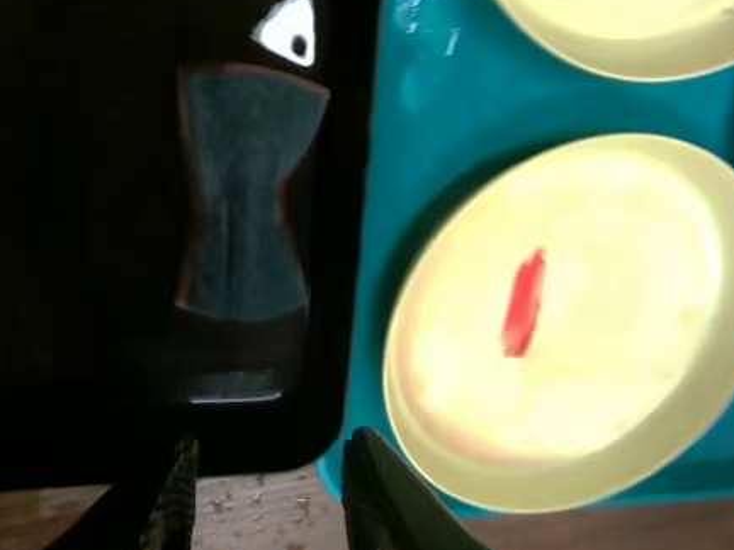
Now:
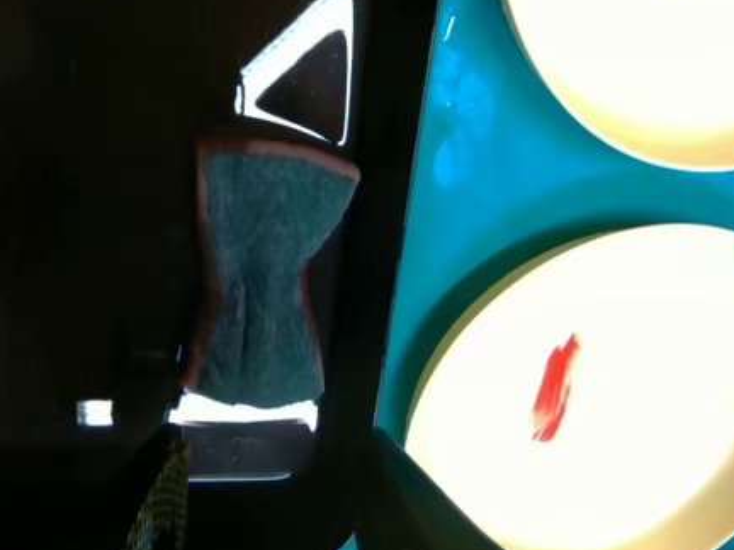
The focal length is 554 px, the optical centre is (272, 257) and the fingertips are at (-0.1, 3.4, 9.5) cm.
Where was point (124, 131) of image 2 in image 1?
[110, 59]
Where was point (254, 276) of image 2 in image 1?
[234, 191]
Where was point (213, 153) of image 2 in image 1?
[192, 72]
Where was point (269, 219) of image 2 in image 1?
[246, 133]
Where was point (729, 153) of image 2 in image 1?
[674, 64]
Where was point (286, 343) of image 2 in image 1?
[268, 256]
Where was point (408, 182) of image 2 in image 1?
[370, 95]
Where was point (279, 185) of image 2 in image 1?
[254, 101]
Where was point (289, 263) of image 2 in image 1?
[267, 177]
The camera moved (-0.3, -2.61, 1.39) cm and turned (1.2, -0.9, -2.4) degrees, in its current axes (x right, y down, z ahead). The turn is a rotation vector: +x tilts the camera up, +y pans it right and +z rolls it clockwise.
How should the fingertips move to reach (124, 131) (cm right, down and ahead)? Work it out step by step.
Match in image 1: (110, 59)
Lens distortion: small
Without the rotation = (110, 59) rotated by (-1.2, 0.9, 2.4) degrees = (129, 66)
Parallax in y = 66 − 131 = -65 px
Pixels from centre = 66 − 257 = -191 px
Depth = (focal length × move down − pixels from centre × move ahead) / parallax = (554 × (-2.61) − (-191) × 1.39) / (-65) = (-1445.94 − (-265.49)) / (-65) = -1180.45 / (-65) = 18.2 cm
Right of the camera = (x − centre x) × depth / focal length = (124 − 272) × 18.2 / 554 = -4.9 cm
Down from the camera = (y − centre y) × depth / focal length = (131 − 257) × 18.2 / 554 = -4.1 cm
Offset = (right, down, depth) − fingertips = (-4.9, -4.1, 18.2) − (-0.1, 3.4, 9.5) = (-4.8, -7.5, 8.7) cm
Would the fingertips close on that exact spot? no
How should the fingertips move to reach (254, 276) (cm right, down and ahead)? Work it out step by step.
Match in image 1: (234, 191)
Lens distortion: small
Without the rotation = (234, 191) rotated by (-1.2, 0.9, 2.4) degrees = (245, 201)
Parallax in y = 201 − 276 = -75 px
Pixels from centre = 201 − 257 = -56 px
Depth = (focal length × move down − pixels from centre × move ahead) / parallax = (554 × (-2.61) − (-56) × 1.39) / (-75) = (-1445.94 − (-77.84)) / (-75) = -1368.1 / (-75) = 18.2 cm
Right of the camera = (x − centre x) × depth / focal length = (254 − 272) × 18.2 / 554 = -0.6 cm
Down from the camera = (y − centre y) × depth / focal length = (276 − 257) × 18.2 / 554 = 0.6 cm
Offset = (right, down, depth) − fingertips = (-0.6, 0.6, 18.2) − (-0.1, 3.4, 9.5) = (-0.5, -2.8, 8.7) cm
Would the fingertips close on that exact spot? no
